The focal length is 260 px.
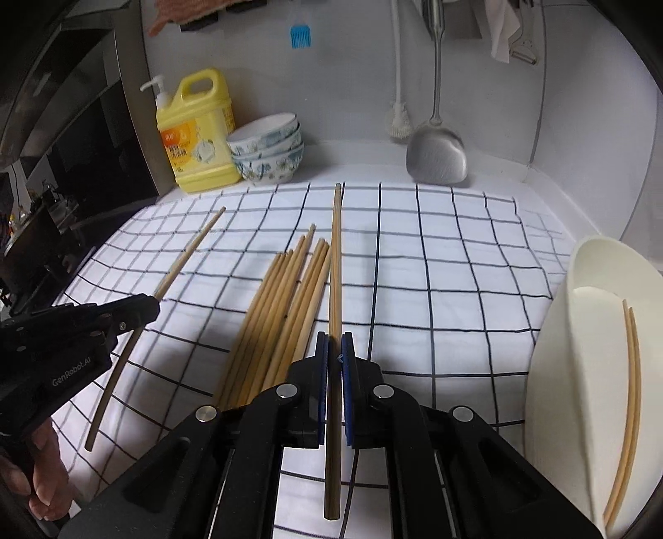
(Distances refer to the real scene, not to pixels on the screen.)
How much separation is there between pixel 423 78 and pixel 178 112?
395mm

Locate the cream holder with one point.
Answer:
[580,373]

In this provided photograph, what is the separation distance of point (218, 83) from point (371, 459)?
1.593 ft

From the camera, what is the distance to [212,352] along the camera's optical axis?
18.3 centimetres

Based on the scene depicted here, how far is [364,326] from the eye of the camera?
19.1 cm

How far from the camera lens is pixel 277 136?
30.2cm

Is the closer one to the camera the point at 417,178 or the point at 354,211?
the point at 354,211

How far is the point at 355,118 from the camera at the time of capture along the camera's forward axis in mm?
363

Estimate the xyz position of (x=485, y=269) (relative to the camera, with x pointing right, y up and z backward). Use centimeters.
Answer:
(15.0, 1.3, -21.8)

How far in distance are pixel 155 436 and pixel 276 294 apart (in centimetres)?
16.0

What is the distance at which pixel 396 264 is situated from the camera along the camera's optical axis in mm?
233

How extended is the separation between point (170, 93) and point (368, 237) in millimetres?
420

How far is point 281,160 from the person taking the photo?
0.332 metres

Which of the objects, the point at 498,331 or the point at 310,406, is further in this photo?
the point at 498,331

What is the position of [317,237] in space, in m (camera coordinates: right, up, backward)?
(-0.016, 0.049, -0.270)

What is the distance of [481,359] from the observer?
0.524 feet

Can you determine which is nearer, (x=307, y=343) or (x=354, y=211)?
(x=307, y=343)

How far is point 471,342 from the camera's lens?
0.171 meters
